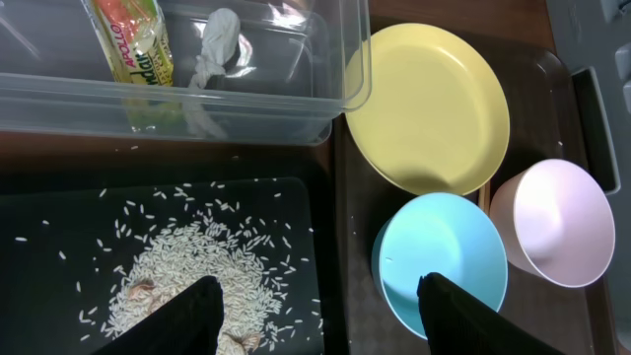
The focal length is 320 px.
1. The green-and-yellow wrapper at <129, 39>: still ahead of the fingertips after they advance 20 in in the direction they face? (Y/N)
N
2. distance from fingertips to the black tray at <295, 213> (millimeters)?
Around 195 mm, I'd say.
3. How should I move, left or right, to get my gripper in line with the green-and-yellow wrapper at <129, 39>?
My answer: left.
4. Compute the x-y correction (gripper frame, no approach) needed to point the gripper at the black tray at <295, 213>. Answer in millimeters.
The in-plane displacement from the gripper axis to the black tray at <295, 213> amounts to 20 mm left and 83 mm down.
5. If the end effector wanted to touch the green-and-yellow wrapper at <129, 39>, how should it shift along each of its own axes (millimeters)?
Shift 147 mm left, 60 mm up and 199 mm forward.
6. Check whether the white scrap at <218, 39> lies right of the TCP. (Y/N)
N
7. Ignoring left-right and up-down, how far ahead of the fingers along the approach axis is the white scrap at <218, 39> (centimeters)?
Around 22.5 cm to go.
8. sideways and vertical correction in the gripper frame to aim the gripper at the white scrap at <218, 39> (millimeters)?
To line the gripper up with the white scrap at <218, 39> in its own frame, it should move 85 mm left and 58 mm up.
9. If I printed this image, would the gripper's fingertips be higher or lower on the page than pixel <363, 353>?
In the image, the gripper's fingertips appear higher than pixel <363, 353>.
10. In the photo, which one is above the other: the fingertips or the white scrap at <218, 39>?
In the photo, the white scrap at <218, 39> is above the fingertips.
